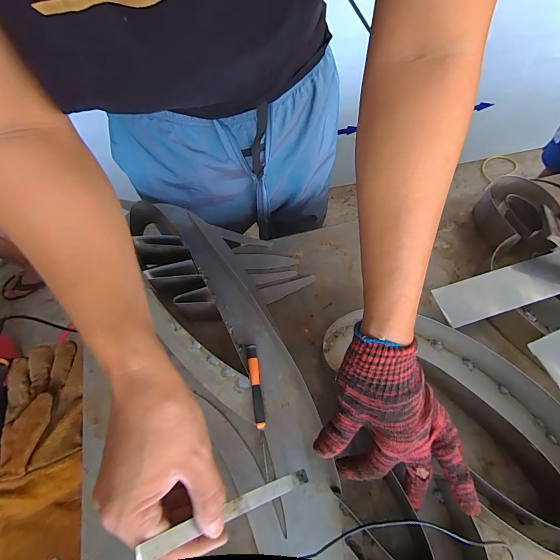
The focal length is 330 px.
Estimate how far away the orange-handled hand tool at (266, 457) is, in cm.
37.0
